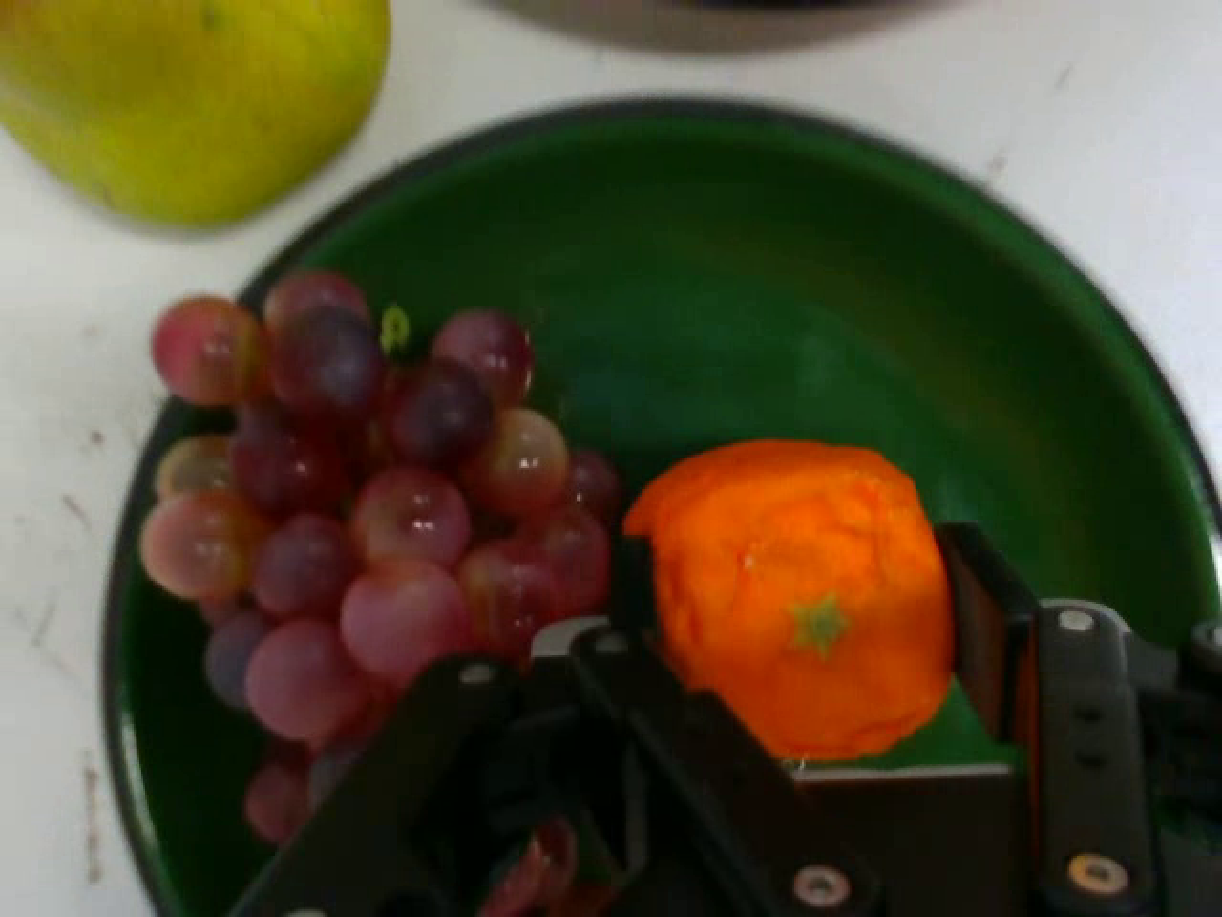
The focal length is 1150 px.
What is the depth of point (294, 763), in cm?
22.0
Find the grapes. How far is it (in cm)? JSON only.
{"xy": [363, 497], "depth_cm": 20.0}
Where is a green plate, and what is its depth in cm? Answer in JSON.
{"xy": [858, 270], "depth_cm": 23.4}
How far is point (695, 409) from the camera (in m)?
0.243
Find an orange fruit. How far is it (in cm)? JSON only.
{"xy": [802, 593], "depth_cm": 17.6}
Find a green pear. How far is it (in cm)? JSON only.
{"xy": [189, 96], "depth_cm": 21.1}
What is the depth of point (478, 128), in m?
0.249
